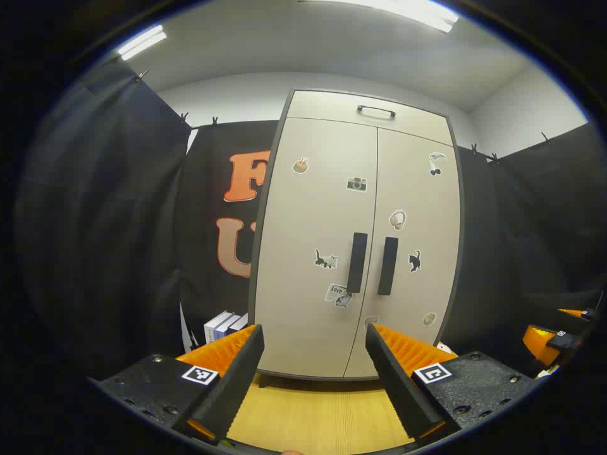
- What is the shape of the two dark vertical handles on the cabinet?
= Long and rectangular
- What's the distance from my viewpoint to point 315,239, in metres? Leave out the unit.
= 0.462
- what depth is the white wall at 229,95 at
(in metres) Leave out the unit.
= 1.393
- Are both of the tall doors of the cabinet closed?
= Yes, both of the tall doors are closed.
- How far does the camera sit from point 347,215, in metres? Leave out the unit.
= 0.460
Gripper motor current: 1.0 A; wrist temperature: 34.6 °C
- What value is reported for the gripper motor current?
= The reported gripper motor current is 1.0 A.
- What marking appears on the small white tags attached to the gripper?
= Each tag bears a black-and-white square marker pattern.
